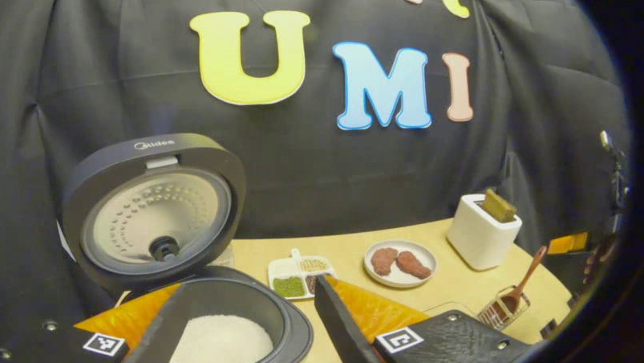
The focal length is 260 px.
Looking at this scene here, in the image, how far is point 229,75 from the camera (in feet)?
2.142

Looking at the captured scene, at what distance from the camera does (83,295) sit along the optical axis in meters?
0.572

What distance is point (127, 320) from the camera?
7.5cm

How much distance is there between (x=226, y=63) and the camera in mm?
638

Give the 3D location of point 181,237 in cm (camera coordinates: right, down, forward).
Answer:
(-20.5, 10.1, 33.6)

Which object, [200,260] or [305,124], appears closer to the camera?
[200,260]

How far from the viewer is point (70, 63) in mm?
447

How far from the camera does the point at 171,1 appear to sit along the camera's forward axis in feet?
1.680

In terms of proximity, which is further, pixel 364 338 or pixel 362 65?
pixel 362 65

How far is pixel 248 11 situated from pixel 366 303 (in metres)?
0.851

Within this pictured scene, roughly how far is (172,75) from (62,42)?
0.512 m

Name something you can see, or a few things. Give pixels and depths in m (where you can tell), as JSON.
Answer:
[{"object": "spoon", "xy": [511, 302]}, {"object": "rice cooker", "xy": [249, 356], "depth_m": 0.319}]

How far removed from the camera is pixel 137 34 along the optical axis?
516 millimetres

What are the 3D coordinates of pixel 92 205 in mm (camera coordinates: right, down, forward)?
(-231, 35, 184)

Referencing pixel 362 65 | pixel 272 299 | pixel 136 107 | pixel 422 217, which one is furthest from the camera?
pixel 422 217

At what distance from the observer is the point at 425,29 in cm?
78.9

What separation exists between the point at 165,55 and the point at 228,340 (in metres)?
0.846

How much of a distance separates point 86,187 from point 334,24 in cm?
84.1
